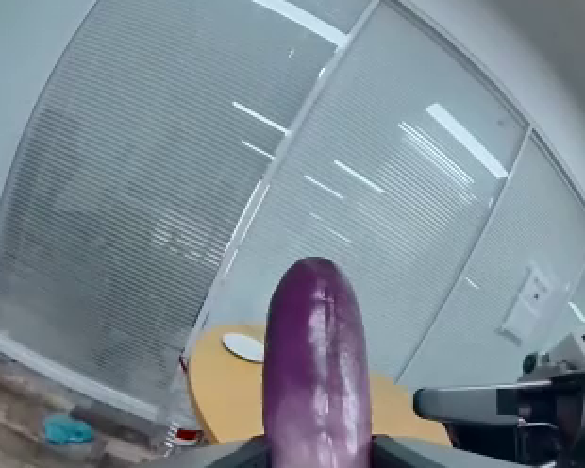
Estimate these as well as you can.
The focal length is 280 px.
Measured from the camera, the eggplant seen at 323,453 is 0.085 metres away.
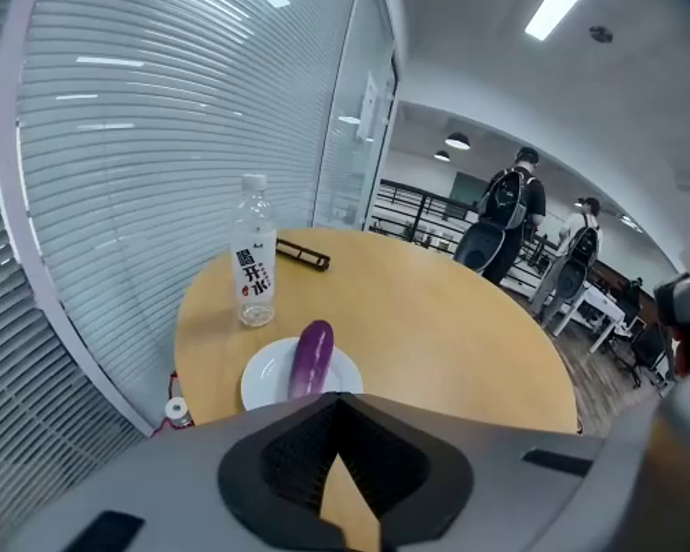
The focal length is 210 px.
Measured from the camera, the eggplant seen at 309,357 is 0.240 metres away.
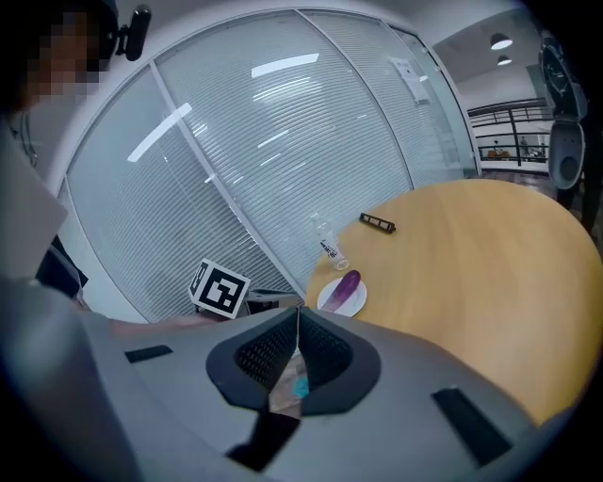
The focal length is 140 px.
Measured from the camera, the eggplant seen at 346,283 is 0.381 metres away.
